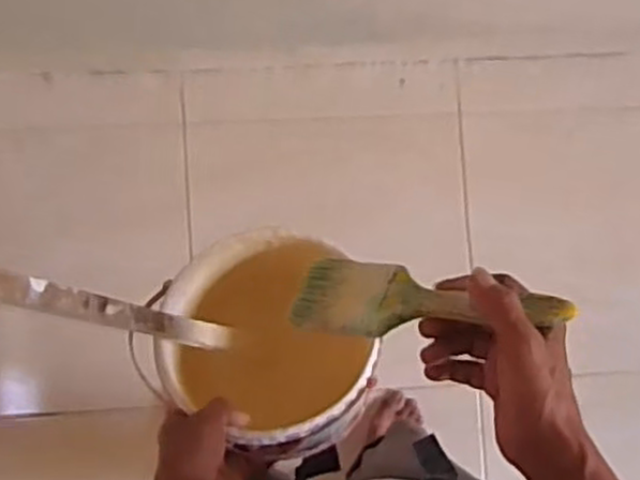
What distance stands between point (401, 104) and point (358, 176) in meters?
0.155

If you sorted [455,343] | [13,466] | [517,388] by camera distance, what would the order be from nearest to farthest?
1. [517,388]
2. [455,343]
3. [13,466]

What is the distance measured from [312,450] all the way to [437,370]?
5.97 inches

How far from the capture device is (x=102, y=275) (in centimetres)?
166.2

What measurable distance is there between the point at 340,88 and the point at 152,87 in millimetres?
330

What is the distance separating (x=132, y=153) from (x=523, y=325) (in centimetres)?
120.9

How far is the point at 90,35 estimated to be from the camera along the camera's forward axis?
1425 millimetres

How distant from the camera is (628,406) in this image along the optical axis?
5.382 ft

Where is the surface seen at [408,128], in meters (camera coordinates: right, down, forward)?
(0.168, -0.207, 1.523)

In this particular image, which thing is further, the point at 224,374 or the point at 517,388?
the point at 224,374

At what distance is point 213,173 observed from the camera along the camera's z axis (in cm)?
152.7

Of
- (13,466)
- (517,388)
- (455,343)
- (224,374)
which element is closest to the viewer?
(517,388)

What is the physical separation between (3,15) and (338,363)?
0.911 m

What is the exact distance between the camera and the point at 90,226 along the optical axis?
64.21 inches

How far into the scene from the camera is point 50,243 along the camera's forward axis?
162.2cm

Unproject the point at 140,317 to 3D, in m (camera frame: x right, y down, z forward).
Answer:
(-0.127, 0.057, 0.604)

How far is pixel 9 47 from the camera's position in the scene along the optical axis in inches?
56.68

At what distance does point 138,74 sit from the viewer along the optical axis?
58.55 inches

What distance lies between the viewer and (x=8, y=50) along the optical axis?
1443 mm

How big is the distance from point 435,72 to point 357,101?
0.503ft

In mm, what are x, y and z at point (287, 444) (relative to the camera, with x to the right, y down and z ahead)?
(-25, 163, 646)
